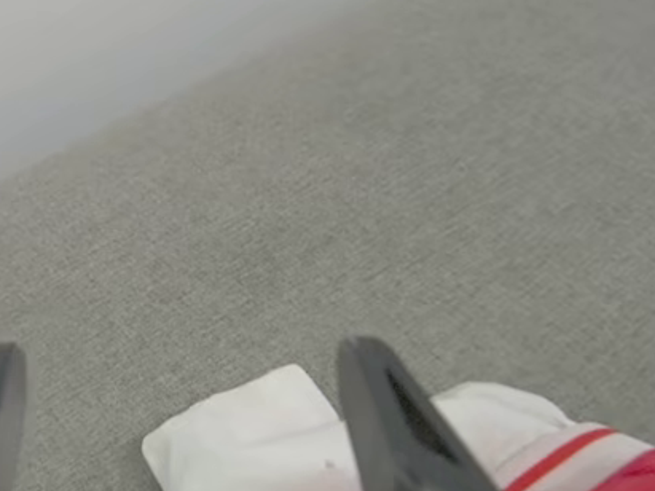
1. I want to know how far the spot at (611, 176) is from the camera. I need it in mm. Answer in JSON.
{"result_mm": 362}
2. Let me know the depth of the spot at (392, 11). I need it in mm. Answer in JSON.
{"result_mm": 467}
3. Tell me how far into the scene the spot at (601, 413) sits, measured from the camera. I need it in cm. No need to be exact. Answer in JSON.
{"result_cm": 28}
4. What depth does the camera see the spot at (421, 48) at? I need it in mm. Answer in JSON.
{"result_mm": 437}
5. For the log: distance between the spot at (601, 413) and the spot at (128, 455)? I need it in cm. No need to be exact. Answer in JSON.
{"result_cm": 16}
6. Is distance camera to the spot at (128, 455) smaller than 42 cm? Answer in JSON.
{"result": true}
